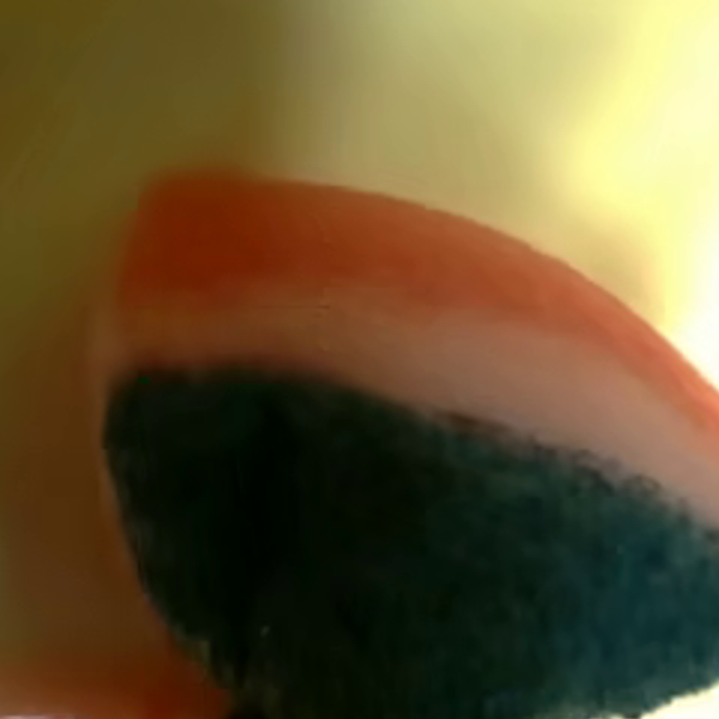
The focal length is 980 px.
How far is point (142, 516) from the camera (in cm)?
8.2
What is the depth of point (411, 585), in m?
0.080
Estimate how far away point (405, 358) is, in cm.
7.8
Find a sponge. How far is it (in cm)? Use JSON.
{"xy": [465, 549], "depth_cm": 8.2}
